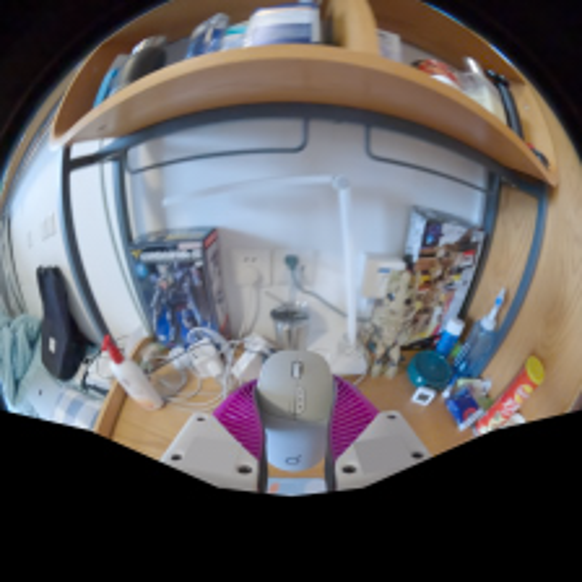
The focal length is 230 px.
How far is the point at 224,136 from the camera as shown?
35.2 centimetres

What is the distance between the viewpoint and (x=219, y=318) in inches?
19.64

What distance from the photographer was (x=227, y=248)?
479mm

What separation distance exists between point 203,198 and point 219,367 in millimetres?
361

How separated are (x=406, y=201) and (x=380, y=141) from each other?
0.140 m

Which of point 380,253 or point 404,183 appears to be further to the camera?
point 380,253

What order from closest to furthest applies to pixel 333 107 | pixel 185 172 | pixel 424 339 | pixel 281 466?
pixel 281 466 < pixel 333 107 < pixel 185 172 < pixel 424 339

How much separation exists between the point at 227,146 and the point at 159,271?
0.944 ft

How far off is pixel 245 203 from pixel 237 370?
1.099 feet

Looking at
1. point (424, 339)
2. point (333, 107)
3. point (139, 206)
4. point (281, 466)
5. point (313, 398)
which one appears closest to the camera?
point (313, 398)

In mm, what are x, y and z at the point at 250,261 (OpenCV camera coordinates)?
(-89, -64, 490)

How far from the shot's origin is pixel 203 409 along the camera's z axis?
406 millimetres

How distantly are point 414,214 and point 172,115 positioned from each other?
0.475m

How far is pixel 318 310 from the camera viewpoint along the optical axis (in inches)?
21.96

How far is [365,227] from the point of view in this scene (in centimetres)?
44.9

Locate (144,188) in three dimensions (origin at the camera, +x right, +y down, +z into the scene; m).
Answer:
(-0.337, -0.233, 0.398)

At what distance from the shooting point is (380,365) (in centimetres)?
47.9

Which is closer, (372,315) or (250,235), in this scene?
(250,235)

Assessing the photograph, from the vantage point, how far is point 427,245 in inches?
15.33

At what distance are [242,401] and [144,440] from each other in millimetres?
423

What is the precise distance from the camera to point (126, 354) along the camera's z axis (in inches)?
18.74

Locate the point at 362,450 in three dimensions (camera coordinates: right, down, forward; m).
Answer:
(0.027, 0.062, 0.068)

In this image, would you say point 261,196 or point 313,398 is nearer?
point 313,398
